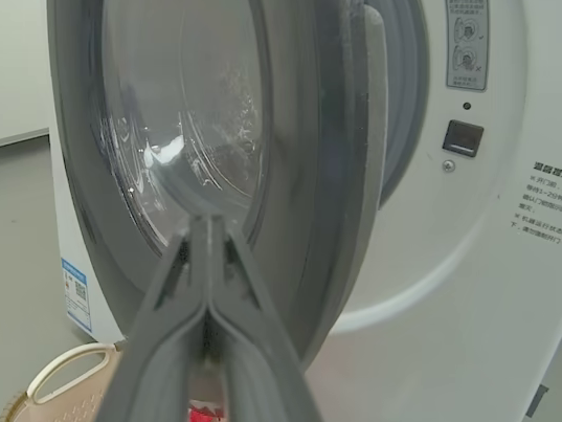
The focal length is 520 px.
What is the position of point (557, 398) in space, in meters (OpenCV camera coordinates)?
(0.393, 0.271, 0.805)

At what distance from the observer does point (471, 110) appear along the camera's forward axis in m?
0.362

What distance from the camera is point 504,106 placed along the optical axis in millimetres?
343

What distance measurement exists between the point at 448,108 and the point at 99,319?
0.532 meters

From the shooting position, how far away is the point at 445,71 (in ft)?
1.193

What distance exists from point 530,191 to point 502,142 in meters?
0.034

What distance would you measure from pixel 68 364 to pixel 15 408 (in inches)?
3.30

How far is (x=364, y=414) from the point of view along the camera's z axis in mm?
471

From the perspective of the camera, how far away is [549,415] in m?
0.772

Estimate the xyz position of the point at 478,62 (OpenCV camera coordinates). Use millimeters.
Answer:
(121, -93, 350)

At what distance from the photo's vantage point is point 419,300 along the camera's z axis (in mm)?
405

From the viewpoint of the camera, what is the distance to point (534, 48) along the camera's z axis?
31.8 centimetres

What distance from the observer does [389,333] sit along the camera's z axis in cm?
42.9

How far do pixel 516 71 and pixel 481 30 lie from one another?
0.115 ft
